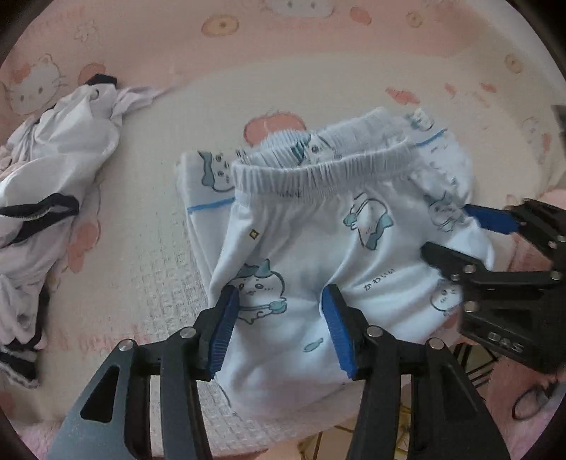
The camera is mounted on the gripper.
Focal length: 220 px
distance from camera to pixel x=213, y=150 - 16 centimeters
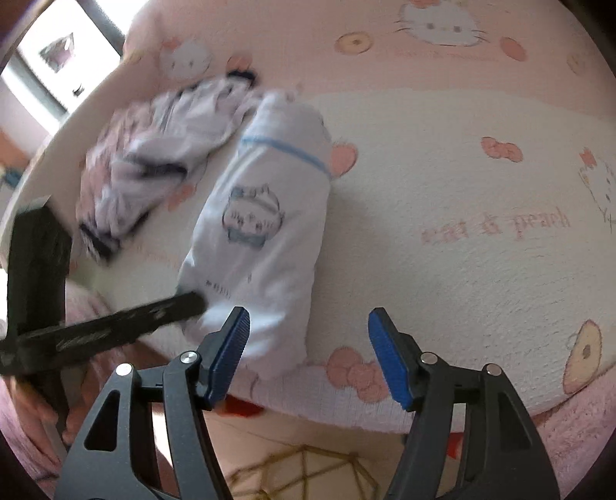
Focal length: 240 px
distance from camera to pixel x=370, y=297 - 15 centimeters
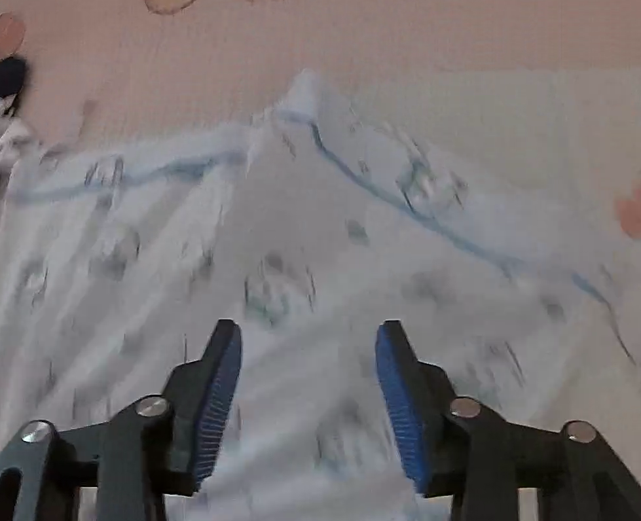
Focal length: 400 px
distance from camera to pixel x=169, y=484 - 7 centimeters
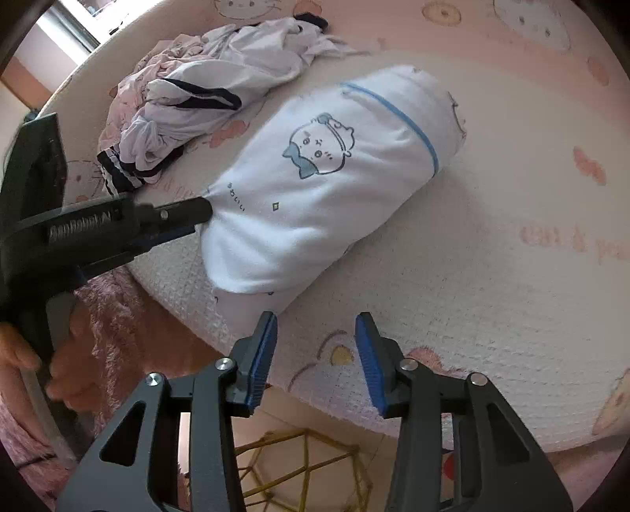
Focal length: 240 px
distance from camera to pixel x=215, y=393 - 6 centimeters
